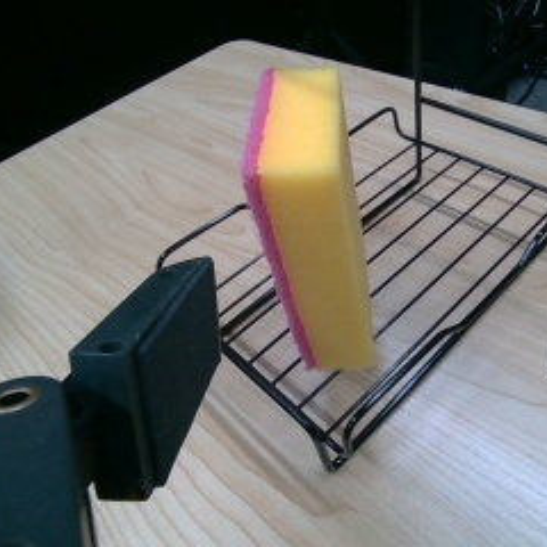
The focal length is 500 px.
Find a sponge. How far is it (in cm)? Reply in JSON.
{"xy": [297, 165], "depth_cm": 14.4}
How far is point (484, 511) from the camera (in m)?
0.205
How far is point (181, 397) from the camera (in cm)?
8.1
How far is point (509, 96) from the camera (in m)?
1.665
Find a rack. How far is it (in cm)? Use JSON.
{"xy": [461, 219], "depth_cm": 32.9}
